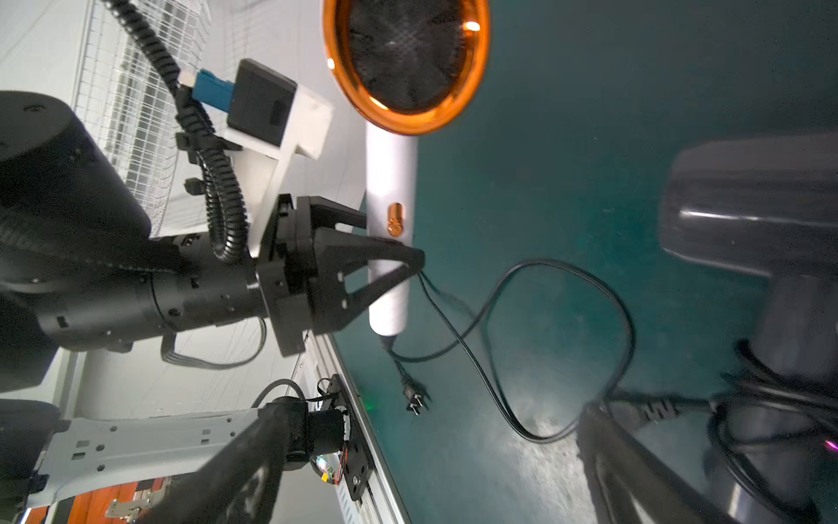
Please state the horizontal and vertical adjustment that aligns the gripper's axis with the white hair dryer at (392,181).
Left by 26mm / up by 41mm.
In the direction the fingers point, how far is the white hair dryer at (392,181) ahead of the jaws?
About 133mm.
